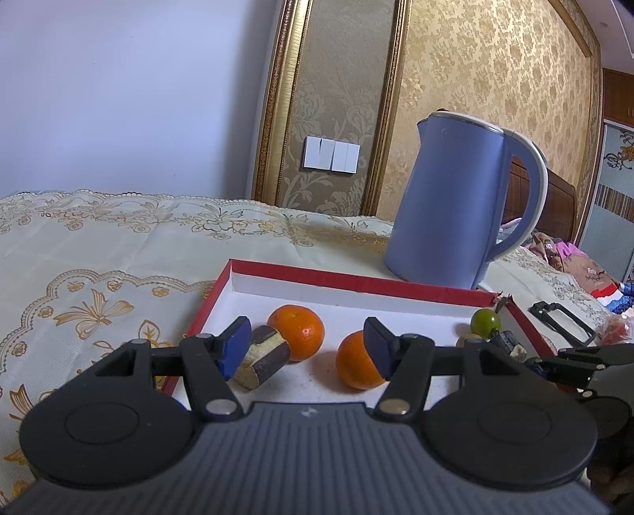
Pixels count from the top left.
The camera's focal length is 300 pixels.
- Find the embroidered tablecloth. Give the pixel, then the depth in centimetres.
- x=98, y=252, 30 centimetres
